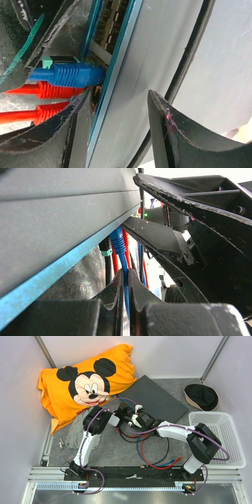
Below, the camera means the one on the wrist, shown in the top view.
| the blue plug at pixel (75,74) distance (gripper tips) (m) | 0.032 |
